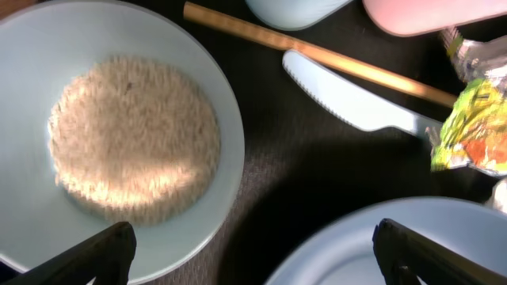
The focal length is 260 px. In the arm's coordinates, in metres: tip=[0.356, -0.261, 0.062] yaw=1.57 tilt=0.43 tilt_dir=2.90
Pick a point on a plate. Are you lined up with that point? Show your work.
Plate: at (60, 36)
Going straight down, the gripper lands at: (242, 193)
Error right in the image ≈ -0.083 m
Error up in the image ≈ 0.079 m
Image right, in the arm's axes = (cos(yaw), sin(yaw)) = (cos(1.57), sin(1.57)) = (0.001, 1.000)
Image up, in the arm's axes = (-sin(yaw), cos(yaw)) = (-1.000, 0.001)
Move = error right × image right + error up × image up = -0.083 × (0.001, 1.000) + 0.079 × (-1.000, 0.001) = (-0.079, -0.083) m
Target = tip + move = (0.356, -0.261) + (-0.079, -0.083) = (0.277, -0.344) m
Distance to move = √((-0.079)² + (-0.083)²) = 0.115 m
Lined up (within 0.02 m)? 0.115 ≥ 0.02, so no
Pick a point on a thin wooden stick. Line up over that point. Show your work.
Thin wooden stick: at (198, 14)
Going straight down, the gripper lands at: (242, 193)
Error right in the image ≈ -0.026 m
Error up in the image ≈ 0.103 m
Image right, in the arm's axes = (cos(yaw), sin(yaw)) = (cos(1.57), sin(1.57)) = (0.001, 1.000)
Image up, in the arm's axes = (-sin(yaw), cos(yaw)) = (-1.000, 0.001)
Move = error right × image right + error up × image up = -0.026 × (0.001, 1.000) + 0.103 × (-1.000, 0.001) = (-0.103, -0.026) m
Target = tip + move = (0.356, -0.261) + (-0.103, -0.026) = (0.253, -0.287) m
Distance to move = √((-0.103)² + (-0.026)²) = 0.106 m
Lined up before moving (within 0.02 m)? 0.106 ≥ 0.02, so no
